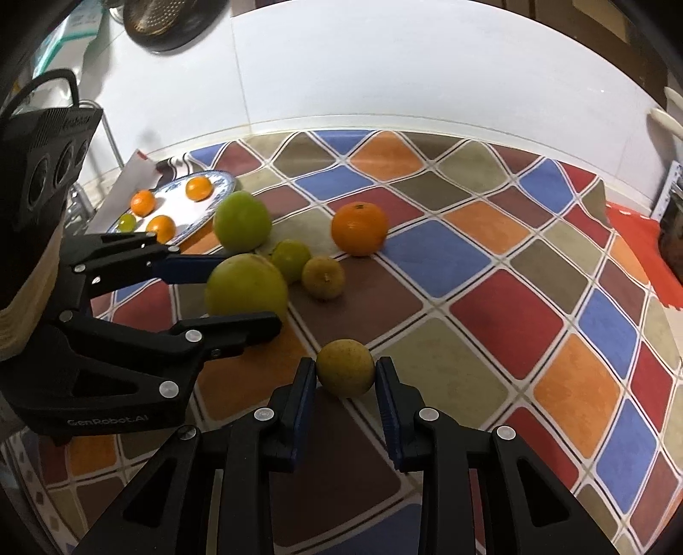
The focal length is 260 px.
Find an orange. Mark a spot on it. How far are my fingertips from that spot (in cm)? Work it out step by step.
Where the fingertips would meet: at (347, 365), depth ≈ 12.9 cm
Orange: at (359, 224), depth ≈ 17.5 cm
Ahead = object depth − fingertip depth = 17.5 − 12.9 = 4.6 cm
Right of the fingertips ≈ 0.8 cm
Down from the fingertips ≈ -8.3 cm
Straight-line distance = √(ahead² + right² + down²) = √(4.6² + 0.8² + (-8.3)²) = 9.5 cm
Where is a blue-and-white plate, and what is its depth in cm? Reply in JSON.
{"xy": [191, 214], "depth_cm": 26.1}
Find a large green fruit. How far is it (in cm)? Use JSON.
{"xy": [243, 224], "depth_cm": 18.1}
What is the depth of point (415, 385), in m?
0.13
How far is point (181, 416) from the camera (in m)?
0.07
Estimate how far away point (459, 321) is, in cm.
15.2
